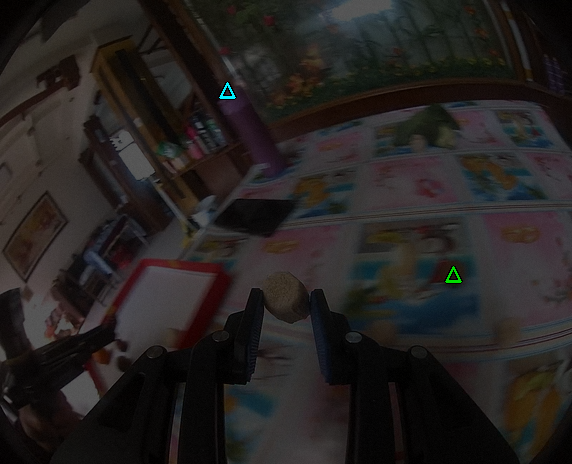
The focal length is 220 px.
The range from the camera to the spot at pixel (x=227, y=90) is 1211mm.
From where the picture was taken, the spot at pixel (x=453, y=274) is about 130mm away.
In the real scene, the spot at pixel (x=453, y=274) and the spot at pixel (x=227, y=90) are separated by 1580mm, point to point.
